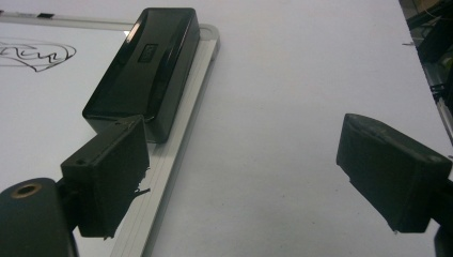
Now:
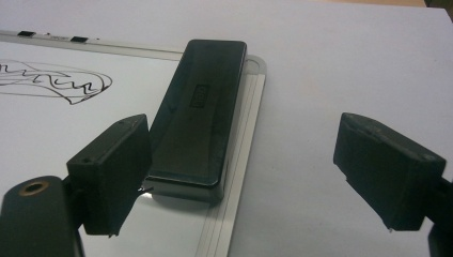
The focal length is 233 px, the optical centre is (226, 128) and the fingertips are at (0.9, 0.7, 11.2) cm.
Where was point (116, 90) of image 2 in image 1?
[80, 58]
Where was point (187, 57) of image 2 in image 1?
[139, 23]
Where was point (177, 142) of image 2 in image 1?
[123, 90]
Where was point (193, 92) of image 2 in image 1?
[142, 50]
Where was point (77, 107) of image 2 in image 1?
[42, 74]
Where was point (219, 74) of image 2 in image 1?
[167, 35]
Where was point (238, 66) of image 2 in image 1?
[185, 28]
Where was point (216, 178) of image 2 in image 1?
[153, 115]
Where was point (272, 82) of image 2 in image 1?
[225, 49]
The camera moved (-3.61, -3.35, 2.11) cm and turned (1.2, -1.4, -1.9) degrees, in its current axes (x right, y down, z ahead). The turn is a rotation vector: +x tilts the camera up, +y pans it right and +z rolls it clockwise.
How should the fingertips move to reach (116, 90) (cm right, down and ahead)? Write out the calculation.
Match in image 1: (80, 58)
Lens distortion: small
Without the rotation = (80, 58) rotated by (-1.2, 1.4, 1.9) degrees = (91, 60)
Parallax in y = 60 - 90 = -30 px
Pixels from centre = 60 - 128 = -68 px
Depth = (focal length × move down - pixels from centre × move ahead) / parallax = (233 × (-3.35) - (-68) × 2.11) / (-30) = (-780.55 - (-143.48)) / (-30) = -637.07 / (-30) = 21.2 cm
Right of the camera = (x - centre x) × depth / focal length = (116 - 226) × 21.2 / 233 = -10.0 cm
Down from the camera = (y - centre y) × depth / focal length = (90 - 128) × 21.2 / 233 = -3.5 cm
Offset = (right, down, depth) - fingertips = (-10.0, -3.5, 21.2) - (0.9, 0.7, 11.2) = (-10.9, -4.2, 10.0) cm
Would the fingertips close on that exact spot? no
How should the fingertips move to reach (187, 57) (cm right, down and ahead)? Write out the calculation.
Match in image 1: (139, 23)
Lens distortion: small
Without the rotation = (139, 23) rotated by (-1.2, 1.4, 1.9) degrees = (150, 27)
Parallax in x = 150 - 187 = -37 px
Pixels from centre = 150 - 226 = -76 px
Depth = (focal length × move right - pixels from centre × move ahead) / parallax = (233 × (-3.61) - (-76) × 2.11) / (-37) = (-841.13 - (-160.36)) / (-37) = -680.77 / (-37) = 18.4 cm
Right of the camera = (x - centre x) × depth / focal length = (187 - 226) × 18.4 / 233 = -3.1 cm
Down from the camera = (y - centre y) × depth / focal length = (57 - 128) × 18.4 / 233 = -5.6 cm
Offset = (right, down, depth) - fingertips = (-3.1, -5.6, 18.4) - (0.9, 0.7, 11.2) = (-4.0, -6.3, 7.2) cm
Would the fingertips close on that exact spot? no
